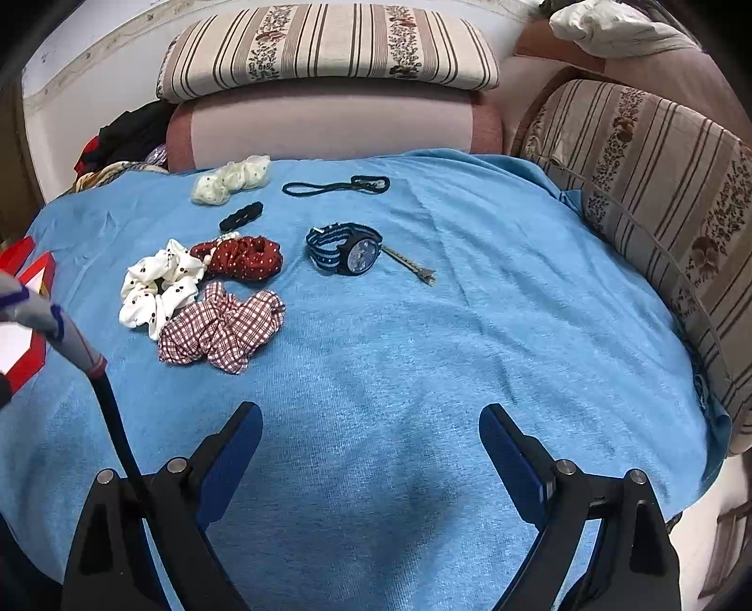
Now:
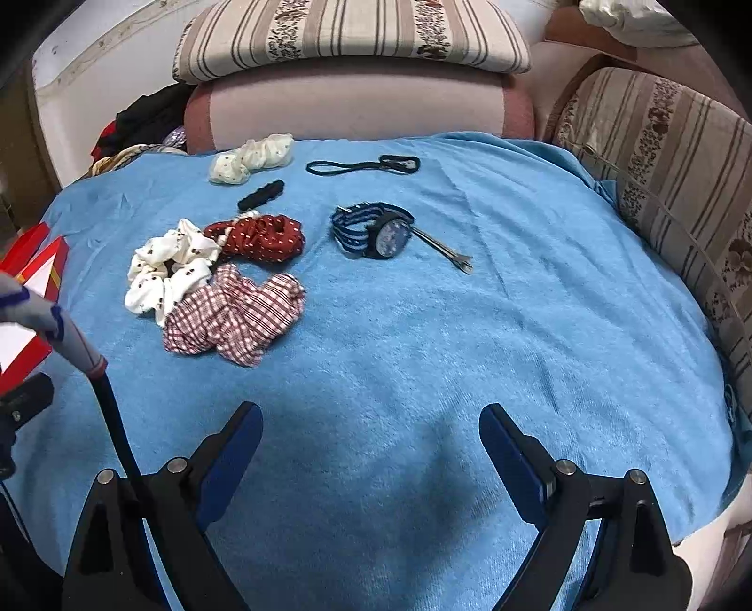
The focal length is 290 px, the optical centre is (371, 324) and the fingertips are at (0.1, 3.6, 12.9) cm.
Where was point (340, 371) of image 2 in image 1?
[317, 376]
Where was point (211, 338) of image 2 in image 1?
[202, 348]
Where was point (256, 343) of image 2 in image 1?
[242, 352]
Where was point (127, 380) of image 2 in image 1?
[122, 391]
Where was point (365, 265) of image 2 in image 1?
[338, 281]
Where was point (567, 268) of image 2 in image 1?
[527, 276]
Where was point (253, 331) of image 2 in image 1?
[240, 342]
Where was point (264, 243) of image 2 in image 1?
[246, 262]
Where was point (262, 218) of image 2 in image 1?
[243, 239]
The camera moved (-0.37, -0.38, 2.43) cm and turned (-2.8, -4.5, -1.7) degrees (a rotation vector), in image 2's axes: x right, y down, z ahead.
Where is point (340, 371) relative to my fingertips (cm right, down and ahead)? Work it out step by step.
Same point in image 1: (317, 376)
Lens distortion: small
Corrected for the turn = (317, 376) rotated by (2.8, 4.5, 1.7) degrees = (339, 360)
Parallax in y = 360 − 371 = -11 px
Pixels from centre = 360 − 324 = 36 px
Depth = (focal length × move down − pixels from centre × move ahead) / parallax = (290 × (-0.38) − 36 × 2.43) / (-11) = (-110.2 − 87.48) / (-11) = -197.68 / (-11) = 18.0 cm
Right of the camera = (x − centre x) × depth / focal length = (340 − 371) × 18.0 / 290 = -1.9 cm
Down from the camera = (y − centre y) × depth / focal length = (371 − 324) × 18.0 / 290 = 2.9 cm
From the fingertips = (right, down, depth) − fingertips = (-1.9, 2.9, 18.0) − (0.1, 3.6, 12.9) = (-2.0, -0.7, 5.1) cm
Between the fingers? no
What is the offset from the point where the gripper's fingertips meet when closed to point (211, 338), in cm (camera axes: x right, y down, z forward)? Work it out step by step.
Same point in image 1: (202, 348)
Lens distortion: too large to triangulate
Depth by eye ≈ 15.0 cm
Right of the camera ≈ -9.3 cm
Down from the camera ≈ 0.8 cm
From the fingertips = (right, down, depth) − fingertips = (-9.3, 0.8, 15.0) − (0.1, 3.6, 12.9) = (-9.4, -2.8, 2.1) cm
Between the fingers? no
